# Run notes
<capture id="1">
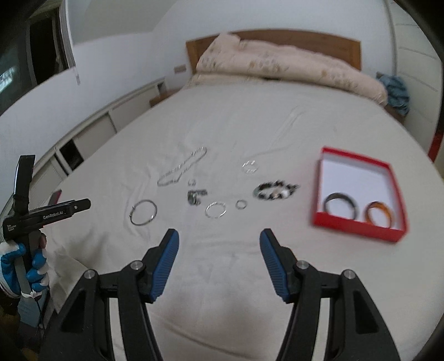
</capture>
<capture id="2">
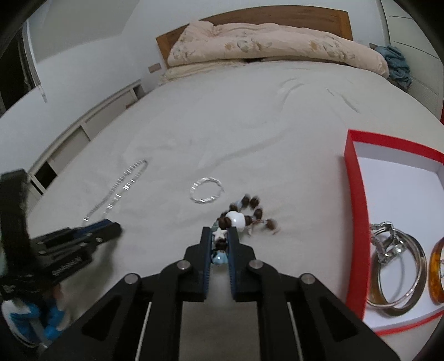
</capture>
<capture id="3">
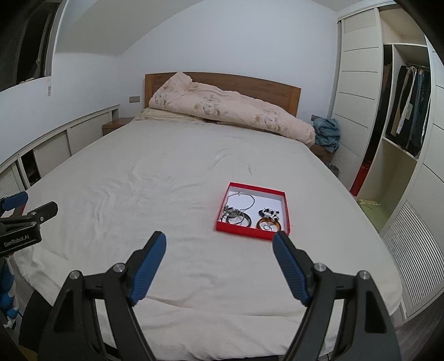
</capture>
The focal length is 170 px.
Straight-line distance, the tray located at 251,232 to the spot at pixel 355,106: 1761 millimeters.
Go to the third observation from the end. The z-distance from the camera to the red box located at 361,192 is 272 millimeters.
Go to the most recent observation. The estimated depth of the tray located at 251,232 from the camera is 436 millimeters.
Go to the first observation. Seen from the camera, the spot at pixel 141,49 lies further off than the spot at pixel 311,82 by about 324 millimeters.
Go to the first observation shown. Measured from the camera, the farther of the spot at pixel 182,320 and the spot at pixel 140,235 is the spot at pixel 140,235.
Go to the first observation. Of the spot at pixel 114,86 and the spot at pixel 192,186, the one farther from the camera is the spot at pixel 114,86.
